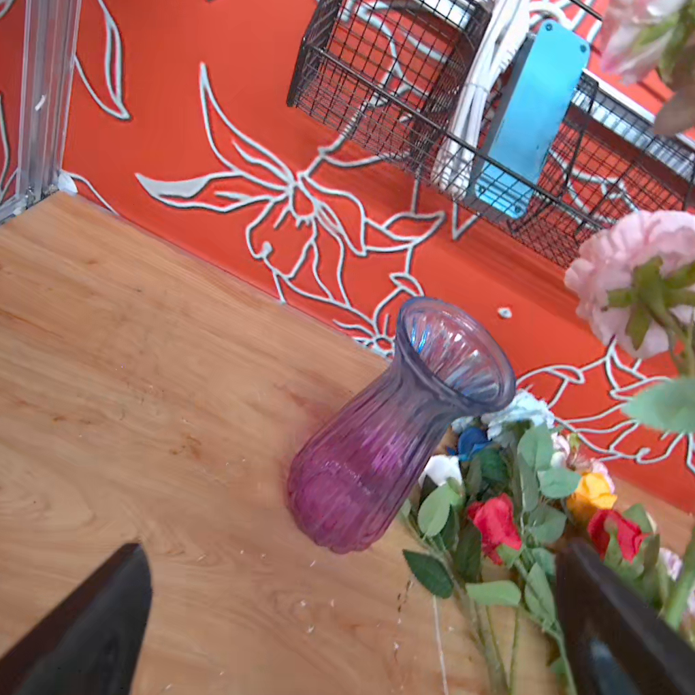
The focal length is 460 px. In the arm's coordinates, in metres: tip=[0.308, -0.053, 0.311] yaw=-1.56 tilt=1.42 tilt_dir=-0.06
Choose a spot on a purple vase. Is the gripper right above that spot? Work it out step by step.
Purple vase: pixel (335, 485)
Where the gripper would land: below the picture
Error right in the picture ~ 0.104 m
Error up in the picture ~ 0.178 m
Picture right, in the arm's axes = (cos(yaw), sin(yaw)) = (cos(-1.56), sin(-1.56)) = (0.011, -1.000)
Picture up, in the arm's axes = (-sin(yaw), cos(yaw)) = (1.000, 0.011)
Move = error right * picture right + error up * picture up = 0.104 * (0.011, -1.000) + 0.178 * (1.000, 0.011) = (0.179, -0.102) m
New position = tip + move = (0.308, -0.053) + (0.179, -0.102) = (0.487, -0.155) m
Distance to move = sqrt(0.179**2 + (-0.102)**2) = 0.206 m
Lined up (within 0.02 m)? 0.206 >= 0.02, so no
